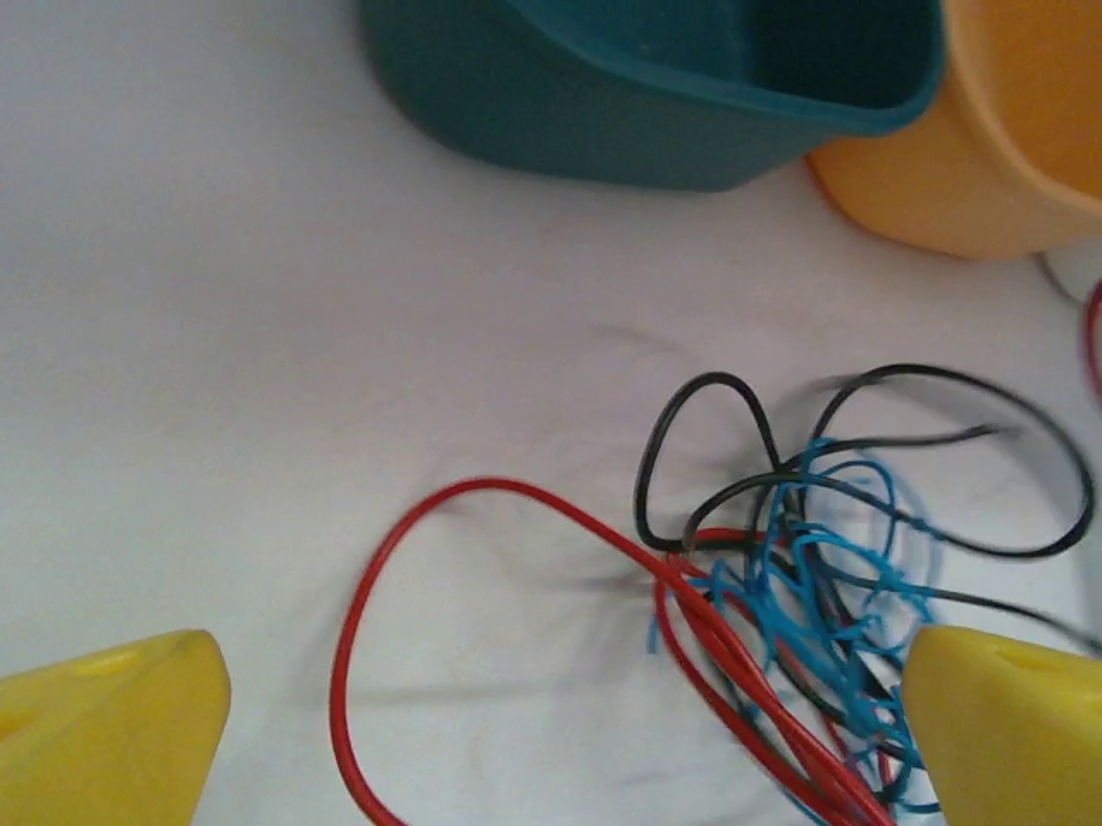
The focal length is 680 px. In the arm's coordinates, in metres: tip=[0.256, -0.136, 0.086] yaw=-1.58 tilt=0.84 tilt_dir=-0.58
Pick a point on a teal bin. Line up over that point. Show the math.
Teal bin: at (644, 93)
Where the gripper would land: (401, 628)
Offset right in the image ≈ 0.026 m
Offset up in the image ≈ 0.107 m
Image right, in the arm's axes = (cos(yaw), sin(yaw)) = (cos(-1.58), sin(-1.58)) = (-0.009, -1.000)
Image up, in the arm's axes = (-sin(yaw), cos(yaw)) = (1.000, -0.009)
Move = offset right × image right + offset up × image up = 0.026 × (-0.009, -1.000) + 0.107 × (1.000, -0.009) = (0.107, -0.027) m
Goal = tip + move = (0.256, -0.136) + (0.107, -0.027) = (0.363, -0.163) m
Length of the move = √(0.107² + (-0.027)²) = 0.110 m
Already lined up (within 0.02 m)? 0.110 ≥ 0.02, so no
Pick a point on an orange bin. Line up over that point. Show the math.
Orange bin: at (992, 176)
Where the gripper would land: (401, 628)
Offset right in the image ≈ 0.160 m
Offset up in the image ≈ 0.129 m
Image right, in the arm's axes = (cos(yaw), sin(yaw)) = (cos(-1.58), sin(-1.58)) = (-0.009, -1.000)
Image up, in the arm's axes = (-sin(yaw), cos(yaw)) = (1.000, -0.009)
Move = offset right × image right + offset up × image up = 0.160 × (-0.009, -1.000) + 0.129 × (1.000, -0.009) = (0.128, -0.161) m
Goal = tip + move = (0.256, -0.136) + (0.128, -0.161) = (0.384, -0.297) m
Length of the move = √(0.128² + (-0.161)²) = 0.206 m
Already lined up (within 0.02 m)? 0.206 ≥ 0.02, so no
